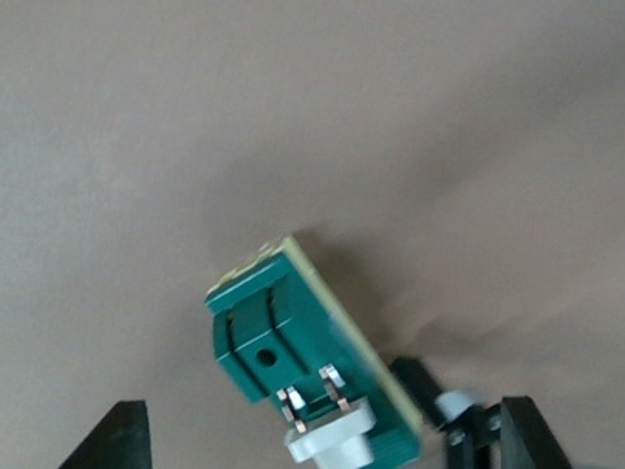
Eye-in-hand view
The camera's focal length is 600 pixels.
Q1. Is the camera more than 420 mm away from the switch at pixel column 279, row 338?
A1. No

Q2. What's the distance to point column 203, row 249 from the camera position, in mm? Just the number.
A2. 291

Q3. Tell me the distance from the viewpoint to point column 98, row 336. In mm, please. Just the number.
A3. 317

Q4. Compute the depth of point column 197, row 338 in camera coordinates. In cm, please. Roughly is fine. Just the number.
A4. 31

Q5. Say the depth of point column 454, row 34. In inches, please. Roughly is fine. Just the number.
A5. 9

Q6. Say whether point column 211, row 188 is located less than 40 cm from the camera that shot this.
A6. Yes

